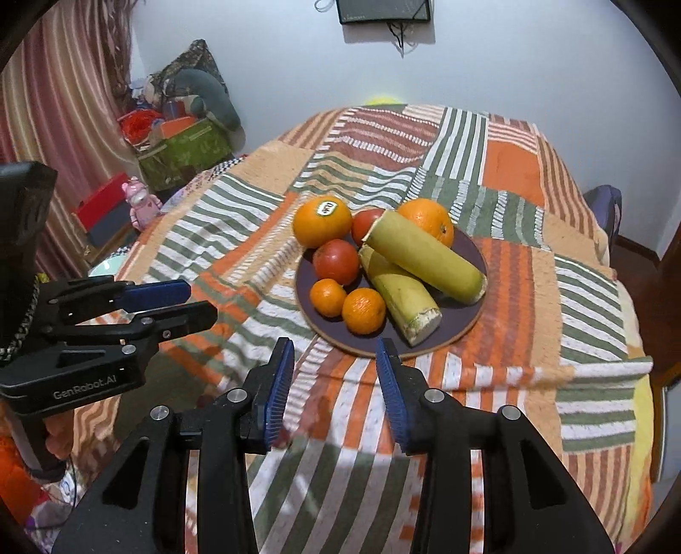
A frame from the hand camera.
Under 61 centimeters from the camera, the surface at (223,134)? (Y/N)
N
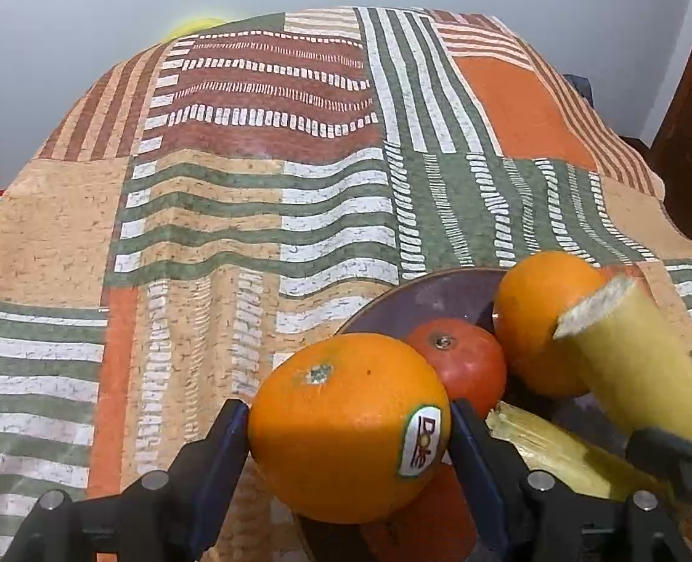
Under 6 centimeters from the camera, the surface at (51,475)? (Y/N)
N
